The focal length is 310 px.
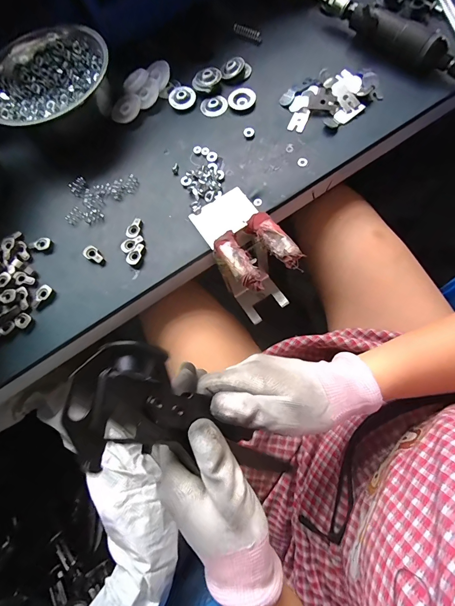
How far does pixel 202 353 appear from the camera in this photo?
408 millimetres

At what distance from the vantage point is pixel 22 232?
1.386 ft

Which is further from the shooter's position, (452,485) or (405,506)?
(405,506)

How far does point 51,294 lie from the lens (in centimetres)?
37.7

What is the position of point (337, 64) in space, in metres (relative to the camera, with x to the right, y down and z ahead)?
(0.167, -0.362, 0.465)

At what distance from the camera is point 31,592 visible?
1.446ft

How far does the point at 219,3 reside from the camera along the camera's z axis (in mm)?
471

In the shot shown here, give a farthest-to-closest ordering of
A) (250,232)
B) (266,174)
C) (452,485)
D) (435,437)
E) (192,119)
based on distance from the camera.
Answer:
(192,119) > (266,174) > (250,232) > (435,437) > (452,485)

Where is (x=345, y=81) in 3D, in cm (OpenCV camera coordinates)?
(16.2, -30.3, 42.0)

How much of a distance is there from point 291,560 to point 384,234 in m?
0.428

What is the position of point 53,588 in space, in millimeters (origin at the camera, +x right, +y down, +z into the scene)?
(-247, 406, 436)

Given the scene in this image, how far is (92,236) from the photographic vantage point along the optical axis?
1.315ft

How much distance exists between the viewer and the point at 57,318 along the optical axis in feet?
1.220

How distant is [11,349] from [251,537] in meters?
0.329

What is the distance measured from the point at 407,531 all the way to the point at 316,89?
1.631 feet

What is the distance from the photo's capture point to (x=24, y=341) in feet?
1.195

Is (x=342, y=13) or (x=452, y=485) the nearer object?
(x=452, y=485)

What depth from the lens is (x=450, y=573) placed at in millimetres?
160

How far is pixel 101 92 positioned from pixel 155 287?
29.6 centimetres

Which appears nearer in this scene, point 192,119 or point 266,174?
point 266,174

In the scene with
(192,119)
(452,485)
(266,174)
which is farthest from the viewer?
(192,119)

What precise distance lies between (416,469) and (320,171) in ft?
1.112

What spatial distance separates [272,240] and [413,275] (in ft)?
0.744
